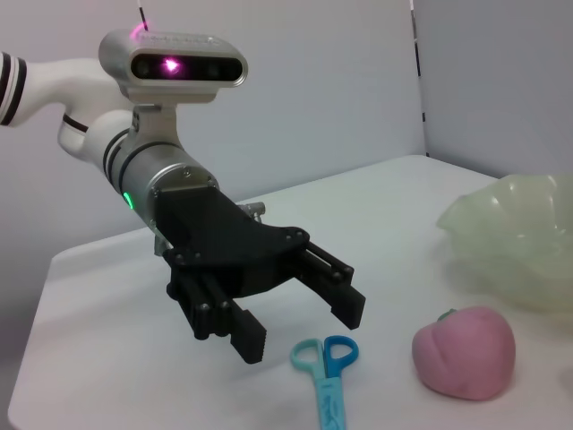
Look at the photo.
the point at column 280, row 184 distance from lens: 89 cm.
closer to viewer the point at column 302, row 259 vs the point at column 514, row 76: The point at column 302, row 259.
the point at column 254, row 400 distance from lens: 39 cm.
